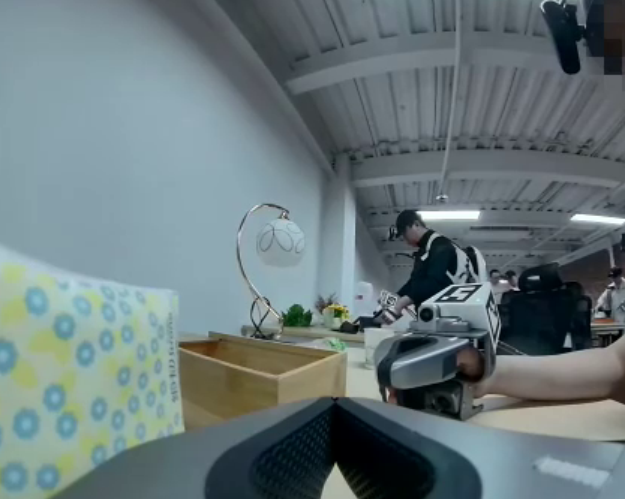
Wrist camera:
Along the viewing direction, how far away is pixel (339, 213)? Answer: 2726 millimeters.
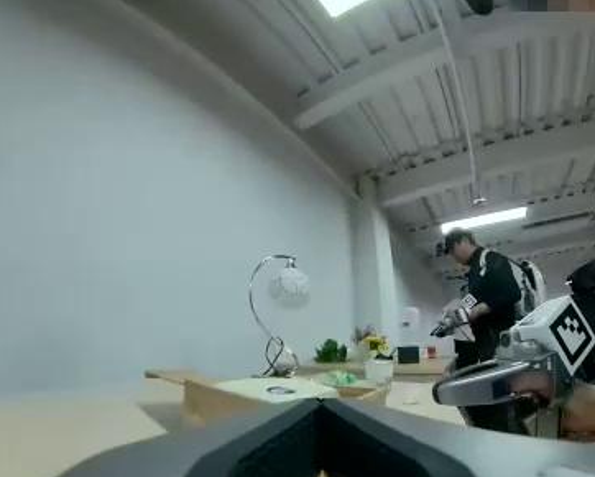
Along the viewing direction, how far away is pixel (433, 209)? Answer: 3834 millimeters.
